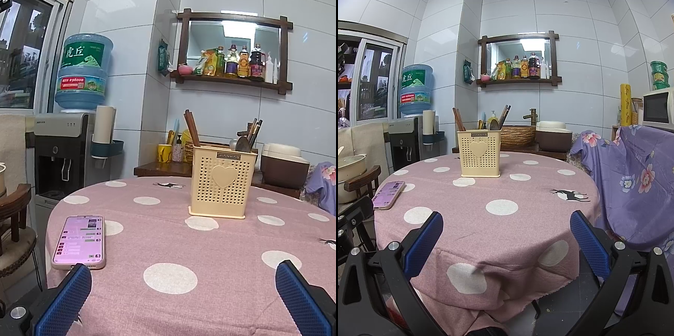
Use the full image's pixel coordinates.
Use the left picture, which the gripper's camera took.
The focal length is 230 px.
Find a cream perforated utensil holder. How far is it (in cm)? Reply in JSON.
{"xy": [223, 182], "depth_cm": 50.1}
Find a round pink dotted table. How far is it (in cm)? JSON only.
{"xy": [212, 269], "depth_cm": 31.4}
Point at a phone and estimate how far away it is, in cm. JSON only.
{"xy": [79, 241], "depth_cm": 32.2}
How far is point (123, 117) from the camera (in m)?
1.115
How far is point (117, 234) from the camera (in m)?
0.391
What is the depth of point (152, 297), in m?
0.243
